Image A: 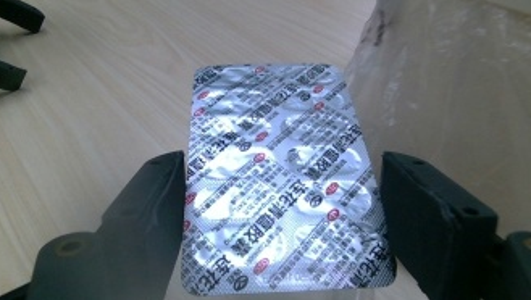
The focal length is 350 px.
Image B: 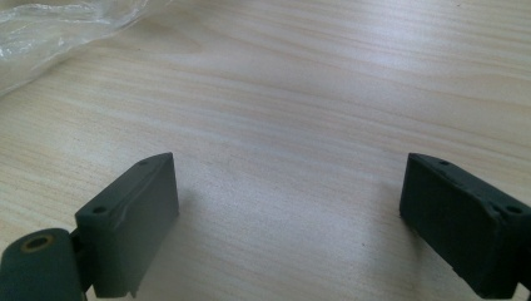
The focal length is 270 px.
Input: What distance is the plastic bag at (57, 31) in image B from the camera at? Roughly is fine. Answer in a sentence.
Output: The plastic bag at (57, 31) in image B has a depth from the camera of 6 inches.
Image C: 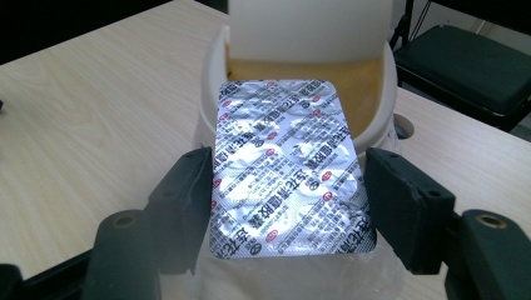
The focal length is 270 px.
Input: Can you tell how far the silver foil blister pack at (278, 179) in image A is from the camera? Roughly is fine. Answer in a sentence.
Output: The camera sees the silver foil blister pack at (278, 179) in image A at a depth of 3 inches.
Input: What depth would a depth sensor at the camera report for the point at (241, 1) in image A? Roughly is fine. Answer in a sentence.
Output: The z-distance from the camera to the point at (241, 1) in image A is 15 inches.
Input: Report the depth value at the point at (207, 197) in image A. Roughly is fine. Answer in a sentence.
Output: From the lens, the point at (207, 197) in image A is about 3 inches away.
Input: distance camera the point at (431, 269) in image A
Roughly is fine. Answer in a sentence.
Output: Relative to the camera, the point at (431, 269) in image A sits at a depth of 3 inches.
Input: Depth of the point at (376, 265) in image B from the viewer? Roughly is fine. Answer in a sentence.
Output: From where the picture was taken, the point at (376, 265) in image B is about 4 inches away.
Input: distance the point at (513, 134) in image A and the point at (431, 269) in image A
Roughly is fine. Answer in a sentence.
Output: In the real scene, the point at (513, 134) in image A and the point at (431, 269) in image A are separated by 3 inches, point to point.
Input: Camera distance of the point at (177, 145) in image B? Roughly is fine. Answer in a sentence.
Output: The range from the camera to the point at (177, 145) in image B is 5 inches.
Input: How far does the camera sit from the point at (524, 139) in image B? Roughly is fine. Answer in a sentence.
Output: Looking through the camera, the point at (524, 139) in image B is about 5 inches away.
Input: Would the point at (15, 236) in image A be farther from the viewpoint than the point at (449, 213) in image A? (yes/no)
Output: yes
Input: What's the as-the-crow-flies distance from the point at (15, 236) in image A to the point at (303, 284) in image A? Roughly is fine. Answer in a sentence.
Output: The estimated distance from the point at (303, 284) in image A to the point at (15, 236) in image A is 8 inches.
